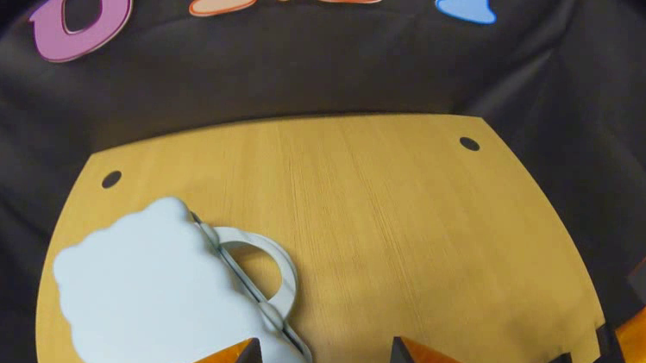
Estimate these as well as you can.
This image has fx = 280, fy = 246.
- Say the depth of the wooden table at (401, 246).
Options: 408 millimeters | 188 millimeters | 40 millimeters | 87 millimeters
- 408 millimeters
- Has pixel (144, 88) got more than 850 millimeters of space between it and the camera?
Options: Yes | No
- No
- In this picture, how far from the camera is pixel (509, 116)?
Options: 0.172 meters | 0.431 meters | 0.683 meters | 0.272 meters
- 0.683 meters
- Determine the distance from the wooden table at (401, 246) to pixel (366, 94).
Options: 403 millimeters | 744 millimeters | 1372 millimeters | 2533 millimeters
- 403 millimeters
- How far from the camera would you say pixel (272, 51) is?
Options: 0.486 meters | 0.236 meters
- 0.486 meters
